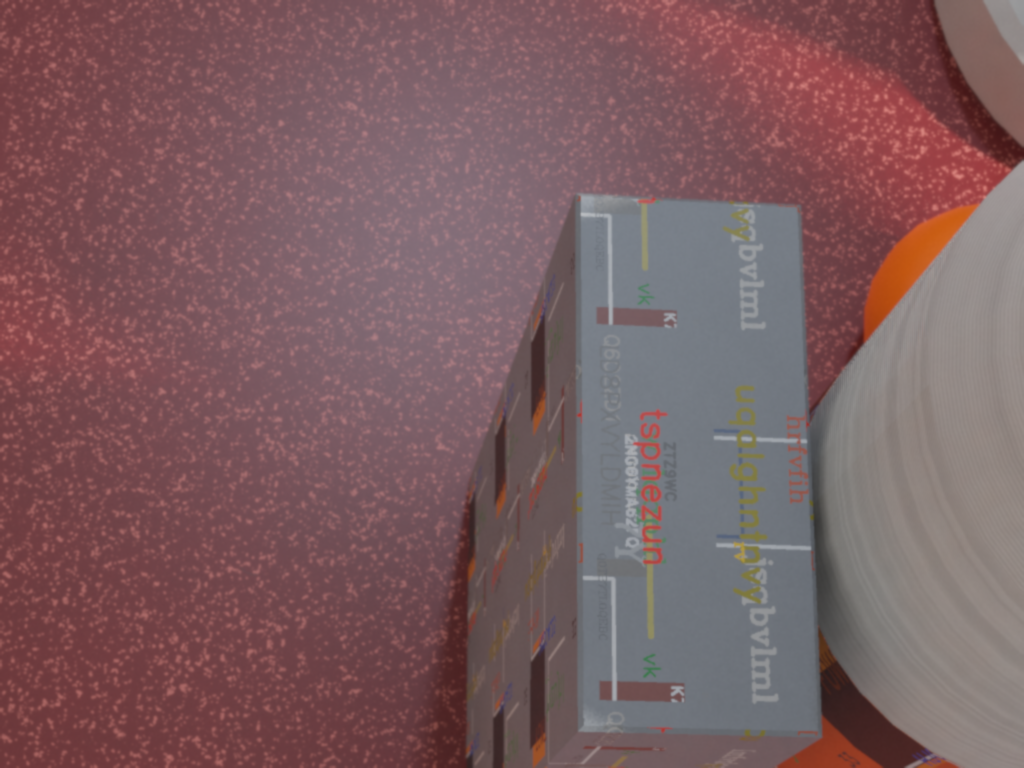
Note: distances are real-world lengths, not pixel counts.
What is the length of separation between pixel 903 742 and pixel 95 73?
0.287 metres

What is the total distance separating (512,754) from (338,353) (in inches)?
5.82

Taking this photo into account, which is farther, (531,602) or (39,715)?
(39,715)

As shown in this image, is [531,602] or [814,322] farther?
[814,322]

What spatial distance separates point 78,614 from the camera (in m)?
0.503

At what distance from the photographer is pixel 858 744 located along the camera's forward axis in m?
0.378

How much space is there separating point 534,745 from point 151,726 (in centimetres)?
14.6

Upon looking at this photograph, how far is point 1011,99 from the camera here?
55.6cm

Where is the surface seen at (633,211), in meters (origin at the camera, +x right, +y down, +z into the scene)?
(0.020, -0.029, 0.357)

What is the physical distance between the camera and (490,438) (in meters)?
0.478

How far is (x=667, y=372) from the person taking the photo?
13.74 inches

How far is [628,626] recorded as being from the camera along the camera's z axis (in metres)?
0.335

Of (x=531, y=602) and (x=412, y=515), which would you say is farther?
(x=412, y=515)

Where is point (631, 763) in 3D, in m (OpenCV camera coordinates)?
(0.020, 0.064, 0.361)

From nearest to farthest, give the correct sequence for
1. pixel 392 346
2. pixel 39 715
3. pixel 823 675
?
pixel 823 675 → pixel 39 715 → pixel 392 346

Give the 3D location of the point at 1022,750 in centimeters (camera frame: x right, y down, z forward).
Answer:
(7.9, 5.7, 33.5)

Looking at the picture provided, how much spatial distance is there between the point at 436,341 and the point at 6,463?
108 millimetres

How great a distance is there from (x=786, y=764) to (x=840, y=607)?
7.9cm

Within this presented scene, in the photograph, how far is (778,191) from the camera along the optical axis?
558mm

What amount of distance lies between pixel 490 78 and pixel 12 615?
0.182 metres

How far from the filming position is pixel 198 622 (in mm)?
506

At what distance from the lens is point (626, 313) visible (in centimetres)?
35.1

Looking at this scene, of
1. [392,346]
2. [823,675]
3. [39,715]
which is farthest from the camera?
[392,346]
